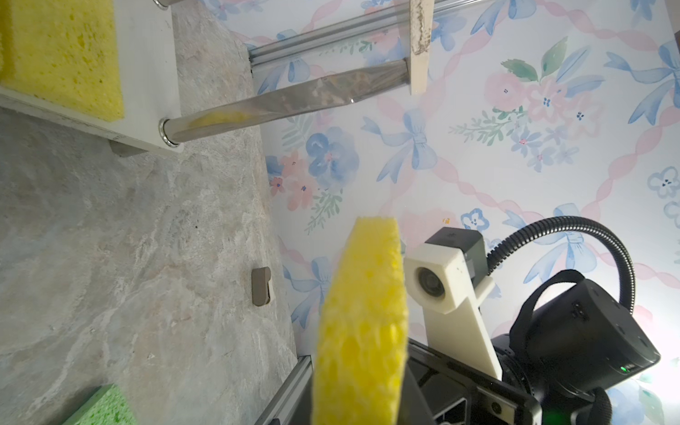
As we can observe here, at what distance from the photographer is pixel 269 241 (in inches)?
27.01

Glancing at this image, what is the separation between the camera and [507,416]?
6.60 inches

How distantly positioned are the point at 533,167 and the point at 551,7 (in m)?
0.348

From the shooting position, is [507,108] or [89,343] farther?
[507,108]

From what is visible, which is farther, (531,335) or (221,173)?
(221,173)

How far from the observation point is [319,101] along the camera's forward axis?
12.25 inches

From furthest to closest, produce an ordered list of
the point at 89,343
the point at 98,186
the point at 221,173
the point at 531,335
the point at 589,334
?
the point at 221,173 → the point at 98,186 → the point at 89,343 → the point at 531,335 → the point at 589,334

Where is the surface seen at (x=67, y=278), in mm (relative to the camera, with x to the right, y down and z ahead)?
(-244, 54, 297)

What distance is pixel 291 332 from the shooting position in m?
0.715

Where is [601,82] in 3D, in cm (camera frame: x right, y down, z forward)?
(58.1, -27.0, 62.7)

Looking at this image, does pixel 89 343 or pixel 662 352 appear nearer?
pixel 89 343

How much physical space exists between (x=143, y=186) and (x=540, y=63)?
0.804 metres

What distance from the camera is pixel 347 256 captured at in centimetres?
9.4

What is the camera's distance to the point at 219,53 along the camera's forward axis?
612 millimetres

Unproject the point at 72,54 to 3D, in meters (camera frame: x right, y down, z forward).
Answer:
(-0.202, -0.113, 0.244)

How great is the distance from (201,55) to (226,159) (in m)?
0.176

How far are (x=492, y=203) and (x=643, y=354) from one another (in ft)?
1.755

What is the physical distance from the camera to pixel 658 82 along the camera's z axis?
23.60 inches

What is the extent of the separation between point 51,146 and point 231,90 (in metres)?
0.381

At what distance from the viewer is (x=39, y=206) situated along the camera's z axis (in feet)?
0.931

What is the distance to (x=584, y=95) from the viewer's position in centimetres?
63.5

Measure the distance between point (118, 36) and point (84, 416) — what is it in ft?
1.038

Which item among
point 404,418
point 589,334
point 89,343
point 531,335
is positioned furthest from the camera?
point 89,343
